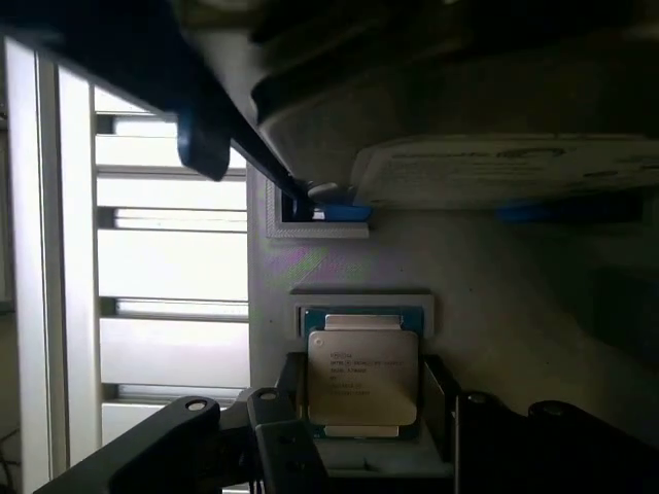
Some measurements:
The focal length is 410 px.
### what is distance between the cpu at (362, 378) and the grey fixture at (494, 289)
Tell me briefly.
Estimated: 6.8 centimeters.

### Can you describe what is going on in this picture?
Black gripper fingers are positioned on either side of a square computer chip, which sits in a grey fixture. A large metallic object with a label and some blue parts looms over the top of the view, close to the camera. A bright white slatted panel or frame is on the left, and the right side is dark.

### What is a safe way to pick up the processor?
Grip it gently by its edges, without touching the contacts underneath.

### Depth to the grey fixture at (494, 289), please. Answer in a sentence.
That's 16.7 centimeters.

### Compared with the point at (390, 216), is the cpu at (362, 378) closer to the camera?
yep

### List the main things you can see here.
CPU, black gripper fingers, grey fixture, labelled metallic object, blue parts, white slatted panel

